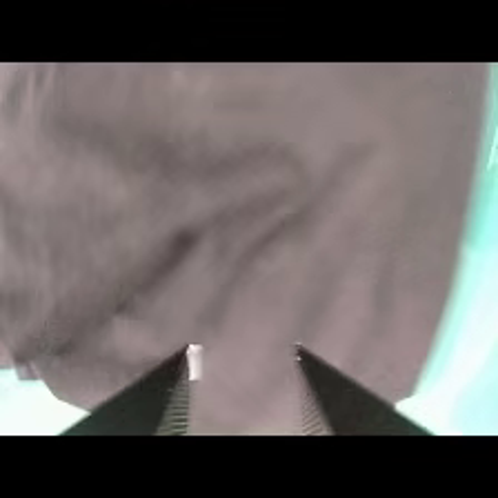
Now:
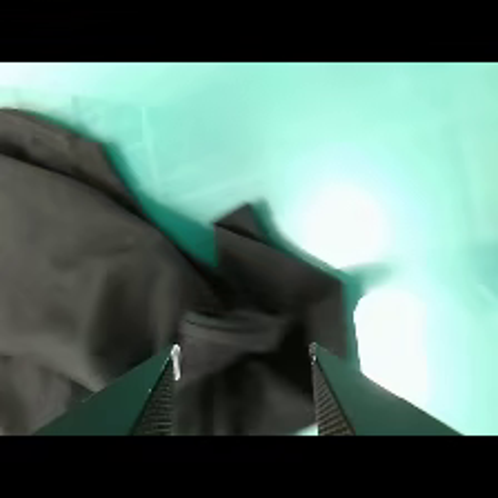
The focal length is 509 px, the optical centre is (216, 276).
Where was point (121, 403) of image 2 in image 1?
on the gripper
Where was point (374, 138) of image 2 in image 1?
out of view
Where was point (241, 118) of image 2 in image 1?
out of view
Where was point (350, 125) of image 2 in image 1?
out of view
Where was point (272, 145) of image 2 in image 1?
out of view
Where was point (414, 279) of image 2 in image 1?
out of view
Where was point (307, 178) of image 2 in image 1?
out of view
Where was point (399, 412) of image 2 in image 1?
on the gripper
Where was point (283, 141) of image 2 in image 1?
out of view
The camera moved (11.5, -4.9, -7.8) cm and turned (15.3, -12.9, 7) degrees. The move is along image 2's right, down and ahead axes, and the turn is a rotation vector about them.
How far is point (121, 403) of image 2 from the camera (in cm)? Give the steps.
Same point in image 1: it moves with the camera, so can't triangulate
Depth by eye ≈ 12.2 cm
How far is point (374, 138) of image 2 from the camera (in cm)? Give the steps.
Same point in image 1: out of view, so can't triangulate
Depth by eye ≈ 24.7 cm
